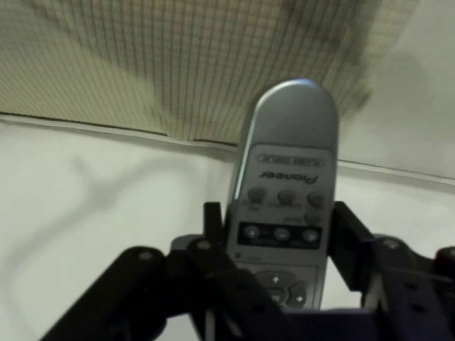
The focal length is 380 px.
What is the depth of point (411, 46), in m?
0.255
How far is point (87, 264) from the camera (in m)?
0.389
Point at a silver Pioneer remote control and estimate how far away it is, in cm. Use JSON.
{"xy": [283, 180], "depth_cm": 14.9}
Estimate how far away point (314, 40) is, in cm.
25.0
